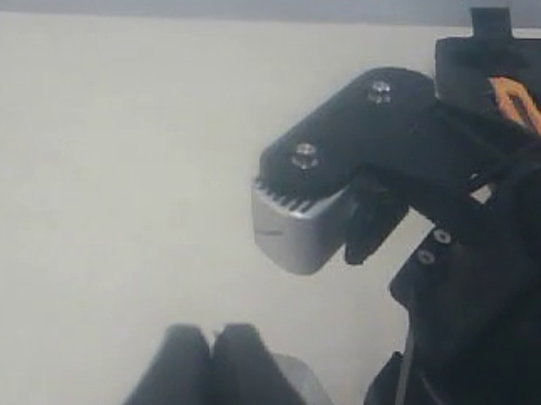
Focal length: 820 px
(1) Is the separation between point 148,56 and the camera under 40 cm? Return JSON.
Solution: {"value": false}
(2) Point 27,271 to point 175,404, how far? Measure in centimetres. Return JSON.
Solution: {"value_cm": 34.0}
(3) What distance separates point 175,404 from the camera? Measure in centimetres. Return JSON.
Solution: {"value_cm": 9.1}
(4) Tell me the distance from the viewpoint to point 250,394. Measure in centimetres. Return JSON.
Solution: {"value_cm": 9.3}
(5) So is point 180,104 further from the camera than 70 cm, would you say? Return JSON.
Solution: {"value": false}
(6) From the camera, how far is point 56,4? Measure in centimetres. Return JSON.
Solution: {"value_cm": 90.0}
